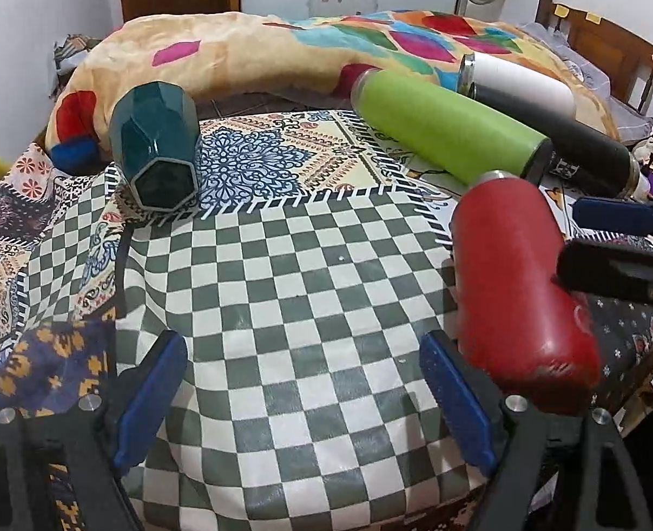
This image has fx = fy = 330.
Query: What distance separates the teal faceted cup at (156,147) from the red bottle at (518,280)?
A: 0.20 m
B: 0.33 m
Result: A
Query: distance from camera to the green bottle at (450,131)?
A: 0.35 m
B: 0.21 m
Result: B
Query: What's the range from the camera to the patchwork cloth at (293,274)?
A: 0.32 m
B: 0.18 m
C: 0.05 m
D: 0.10 m
Result: B
Query: distance from camera to the white bottle at (518,82)?
A: 0.46 m
B: 0.27 m
Result: B
Query: Please tell me the depth of the black bottle at (580,147) as seen from the camera.
A: 0.23 m
B: 0.63 m
C: 1.04 m
D: 0.38 m
Result: A
Query: How far back from the lens is the teal faceted cup at (156,147)?
A: 0.10 m
B: 0.17 m
Result: B
Query: Estimate, in the real 3D scene, the distance from the white bottle at (518,82) to the rolled floral blanket at (250,47).
A: 0.40 m
B: 0.64 m
Result: A
